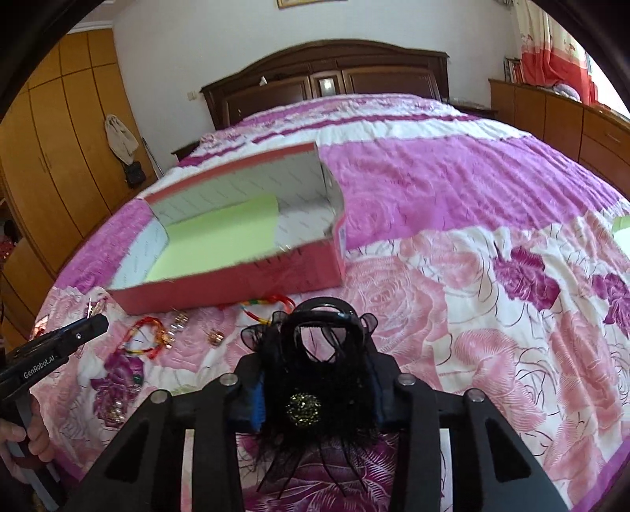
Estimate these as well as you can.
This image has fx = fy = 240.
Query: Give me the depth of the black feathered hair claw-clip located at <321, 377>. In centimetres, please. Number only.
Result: 9.9
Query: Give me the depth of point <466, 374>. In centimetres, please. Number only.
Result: 11.9
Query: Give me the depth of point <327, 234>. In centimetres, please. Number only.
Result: 18.2
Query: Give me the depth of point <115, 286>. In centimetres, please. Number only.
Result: 22.0
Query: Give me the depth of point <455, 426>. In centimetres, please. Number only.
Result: 6.0
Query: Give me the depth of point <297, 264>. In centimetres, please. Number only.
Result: 19.0
